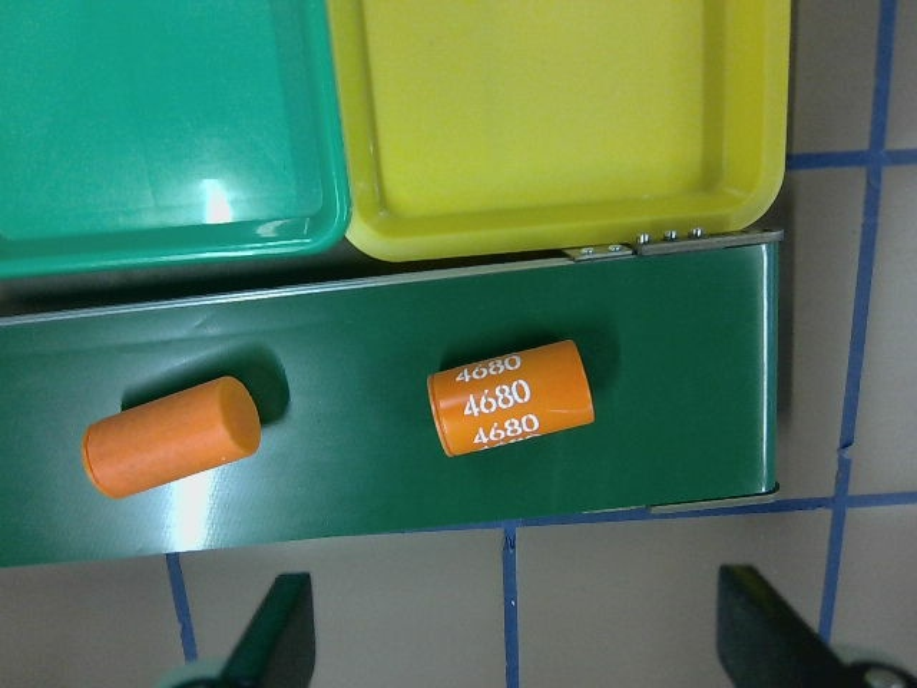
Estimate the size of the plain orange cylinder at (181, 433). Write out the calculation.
Physical span ≈ 9.3 cm
Endpoints: (85, 466), (255, 409)
Apparent span = √((255 - 85)² + (466 - 409)²) = 179 px
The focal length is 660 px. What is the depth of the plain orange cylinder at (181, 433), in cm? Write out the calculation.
Distance = focal length × physical span / apparent span = 660 × 9.3 / 179 = 34.3 cm
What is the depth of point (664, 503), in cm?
40.1
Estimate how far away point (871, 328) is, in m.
0.44
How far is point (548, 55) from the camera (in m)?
0.40
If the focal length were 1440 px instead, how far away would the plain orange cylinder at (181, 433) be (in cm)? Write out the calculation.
Distance = focal length × physical span / apparent span = 1440 × 9.3 / 179 = 74.8 cm
